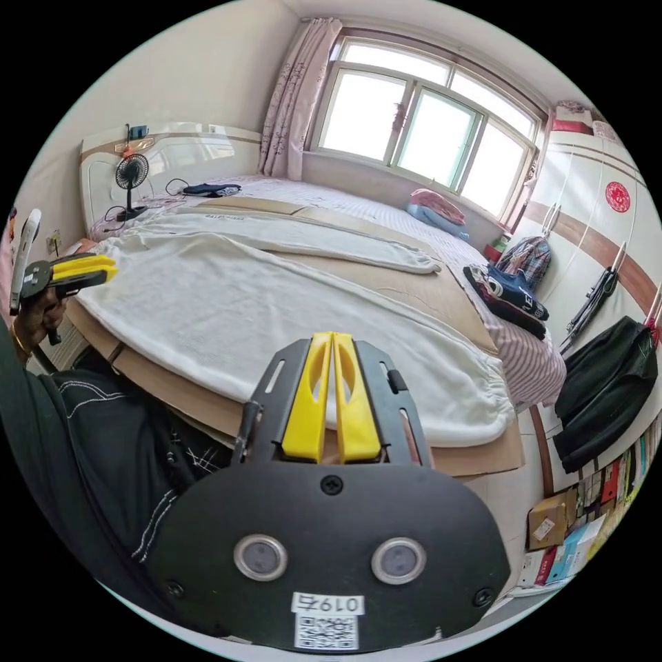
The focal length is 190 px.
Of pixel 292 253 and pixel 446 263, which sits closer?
pixel 292 253

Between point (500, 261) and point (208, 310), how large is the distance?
3.554 m

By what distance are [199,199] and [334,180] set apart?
88.38 inches

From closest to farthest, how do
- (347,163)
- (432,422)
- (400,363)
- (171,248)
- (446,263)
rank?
(432,422)
(400,363)
(171,248)
(446,263)
(347,163)

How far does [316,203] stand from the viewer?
4.634 feet

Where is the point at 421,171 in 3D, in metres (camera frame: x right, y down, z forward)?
(1.480, -2.726, 2.335)

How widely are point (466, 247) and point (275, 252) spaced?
89.97 inches

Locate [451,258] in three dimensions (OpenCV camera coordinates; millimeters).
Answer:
(829, -530, 1147)

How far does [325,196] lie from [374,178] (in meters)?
1.304

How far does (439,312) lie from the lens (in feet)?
1.731

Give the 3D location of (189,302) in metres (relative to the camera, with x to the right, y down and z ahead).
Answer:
(-0.303, -0.068, 0.337)

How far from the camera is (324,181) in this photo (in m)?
2.488

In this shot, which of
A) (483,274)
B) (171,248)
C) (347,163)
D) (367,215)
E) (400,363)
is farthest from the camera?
(347,163)

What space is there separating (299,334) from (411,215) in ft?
8.927

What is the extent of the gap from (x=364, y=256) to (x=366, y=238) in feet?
0.808

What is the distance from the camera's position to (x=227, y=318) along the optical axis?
0.333 meters

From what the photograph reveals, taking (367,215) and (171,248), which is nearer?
(171,248)

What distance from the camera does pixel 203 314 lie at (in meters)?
0.325

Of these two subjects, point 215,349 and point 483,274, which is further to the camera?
point 483,274

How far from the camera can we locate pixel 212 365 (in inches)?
10.50

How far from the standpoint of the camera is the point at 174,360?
0.248m

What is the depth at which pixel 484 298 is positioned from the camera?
29.46 inches

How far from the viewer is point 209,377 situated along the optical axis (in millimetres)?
250
